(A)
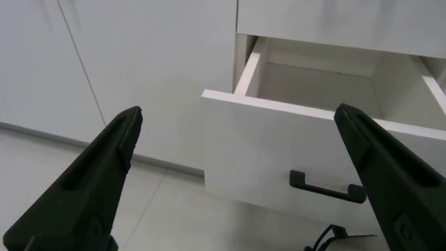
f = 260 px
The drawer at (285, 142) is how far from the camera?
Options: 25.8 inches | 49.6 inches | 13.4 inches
13.4 inches
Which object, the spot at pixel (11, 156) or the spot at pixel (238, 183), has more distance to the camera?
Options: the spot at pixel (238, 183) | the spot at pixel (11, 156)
the spot at pixel (11, 156)
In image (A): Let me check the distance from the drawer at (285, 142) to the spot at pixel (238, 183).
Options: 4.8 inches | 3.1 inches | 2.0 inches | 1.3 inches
4.8 inches
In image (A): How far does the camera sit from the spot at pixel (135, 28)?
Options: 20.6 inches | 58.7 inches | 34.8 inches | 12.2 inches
20.6 inches
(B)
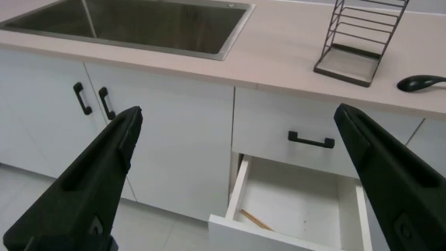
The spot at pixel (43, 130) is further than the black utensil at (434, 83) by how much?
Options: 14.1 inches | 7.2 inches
14.1 inches
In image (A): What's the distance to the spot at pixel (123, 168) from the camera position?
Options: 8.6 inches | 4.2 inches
4.2 inches
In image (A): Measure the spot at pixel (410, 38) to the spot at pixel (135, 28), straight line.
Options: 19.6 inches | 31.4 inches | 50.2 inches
19.6 inches
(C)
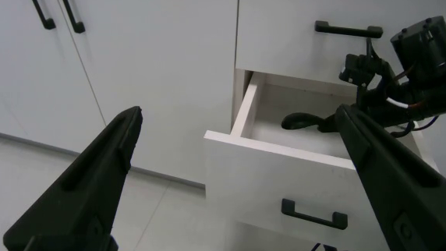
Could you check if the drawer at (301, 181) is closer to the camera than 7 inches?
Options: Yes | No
No
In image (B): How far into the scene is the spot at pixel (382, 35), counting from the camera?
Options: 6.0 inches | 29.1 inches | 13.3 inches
29.1 inches
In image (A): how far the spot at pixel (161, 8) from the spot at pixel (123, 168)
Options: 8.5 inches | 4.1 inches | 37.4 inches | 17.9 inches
17.9 inches
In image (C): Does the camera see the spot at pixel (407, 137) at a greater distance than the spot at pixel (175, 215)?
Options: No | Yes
No
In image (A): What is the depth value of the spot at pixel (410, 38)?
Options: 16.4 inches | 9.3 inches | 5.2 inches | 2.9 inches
16.4 inches
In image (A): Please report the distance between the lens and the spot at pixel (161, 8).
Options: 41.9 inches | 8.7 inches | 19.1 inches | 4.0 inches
19.1 inches
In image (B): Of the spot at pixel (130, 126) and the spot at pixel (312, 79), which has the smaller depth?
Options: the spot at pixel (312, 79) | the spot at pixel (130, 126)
the spot at pixel (130, 126)
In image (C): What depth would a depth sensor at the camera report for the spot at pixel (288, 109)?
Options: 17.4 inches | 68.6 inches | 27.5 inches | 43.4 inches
27.5 inches
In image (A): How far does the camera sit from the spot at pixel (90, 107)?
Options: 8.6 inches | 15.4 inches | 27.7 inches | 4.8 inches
27.7 inches
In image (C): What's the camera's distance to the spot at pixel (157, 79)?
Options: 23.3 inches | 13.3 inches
23.3 inches
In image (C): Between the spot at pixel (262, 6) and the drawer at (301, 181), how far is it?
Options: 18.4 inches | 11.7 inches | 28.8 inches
11.7 inches
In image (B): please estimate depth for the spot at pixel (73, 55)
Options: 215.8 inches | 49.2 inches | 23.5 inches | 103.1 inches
23.5 inches
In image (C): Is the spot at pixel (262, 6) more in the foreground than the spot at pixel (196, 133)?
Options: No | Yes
Yes
